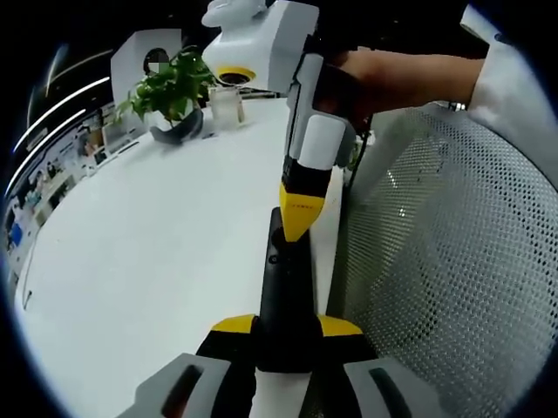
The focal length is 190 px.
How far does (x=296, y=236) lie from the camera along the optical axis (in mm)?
137

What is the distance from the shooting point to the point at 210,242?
7.06 inches

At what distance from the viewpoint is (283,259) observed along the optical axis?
0.470 feet

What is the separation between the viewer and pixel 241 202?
22.7 cm

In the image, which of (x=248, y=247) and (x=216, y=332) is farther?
(x=248, y=247)

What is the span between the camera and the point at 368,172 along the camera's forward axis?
20.3cm

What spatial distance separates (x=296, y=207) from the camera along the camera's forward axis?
0.118 meters

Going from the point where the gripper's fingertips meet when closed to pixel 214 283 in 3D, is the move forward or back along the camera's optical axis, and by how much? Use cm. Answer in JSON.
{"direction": "forward", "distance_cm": 2.1}

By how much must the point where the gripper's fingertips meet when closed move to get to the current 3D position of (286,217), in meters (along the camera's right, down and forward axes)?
(0.001, -0.054, -0.001)

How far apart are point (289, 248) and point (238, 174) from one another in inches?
7.13

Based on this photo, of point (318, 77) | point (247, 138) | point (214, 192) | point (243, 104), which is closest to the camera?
point (318, 77)

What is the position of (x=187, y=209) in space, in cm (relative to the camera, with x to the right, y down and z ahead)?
(-13.6, -1.9, 22.0)

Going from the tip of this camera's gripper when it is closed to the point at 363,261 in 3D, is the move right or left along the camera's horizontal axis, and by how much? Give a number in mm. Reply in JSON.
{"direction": "right", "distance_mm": 71}

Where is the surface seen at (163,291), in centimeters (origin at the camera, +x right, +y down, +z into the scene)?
(-11.8, 6.4, 13.6)

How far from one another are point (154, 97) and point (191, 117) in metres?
0.152

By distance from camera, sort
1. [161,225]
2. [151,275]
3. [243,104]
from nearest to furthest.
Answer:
[151,275] → [161,225] → [243,104]

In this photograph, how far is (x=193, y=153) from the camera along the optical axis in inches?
14.36

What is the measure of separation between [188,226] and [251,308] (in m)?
0.128

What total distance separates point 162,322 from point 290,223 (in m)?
0.140

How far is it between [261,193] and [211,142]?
0.291 metres

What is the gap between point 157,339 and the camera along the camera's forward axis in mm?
102

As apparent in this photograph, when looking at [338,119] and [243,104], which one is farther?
[243,104]

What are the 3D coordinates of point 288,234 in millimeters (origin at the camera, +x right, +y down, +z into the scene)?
(0, 8, 136)

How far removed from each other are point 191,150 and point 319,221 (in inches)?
14.93

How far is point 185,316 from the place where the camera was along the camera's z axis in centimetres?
12.1

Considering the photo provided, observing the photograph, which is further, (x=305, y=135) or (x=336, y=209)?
(x=336, y=209)

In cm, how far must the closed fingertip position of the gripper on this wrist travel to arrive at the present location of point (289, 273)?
1.5
